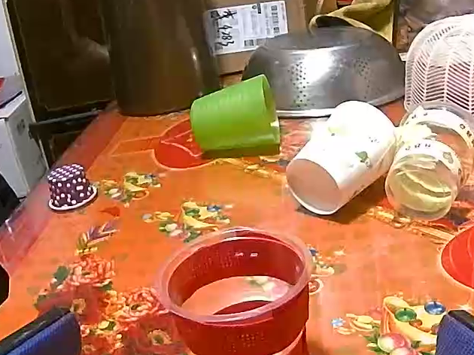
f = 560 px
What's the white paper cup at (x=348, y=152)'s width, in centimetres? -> 6.4 centimetres
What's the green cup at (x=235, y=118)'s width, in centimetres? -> 9.1 centimetres
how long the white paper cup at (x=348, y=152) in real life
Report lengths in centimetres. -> 10.2 centimetres
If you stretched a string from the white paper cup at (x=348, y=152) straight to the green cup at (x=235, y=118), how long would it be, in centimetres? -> 17.0 centimetres
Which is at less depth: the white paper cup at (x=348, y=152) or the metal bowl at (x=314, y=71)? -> the white paper cup
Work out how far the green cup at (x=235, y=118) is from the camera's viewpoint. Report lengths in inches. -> 22.3 inches
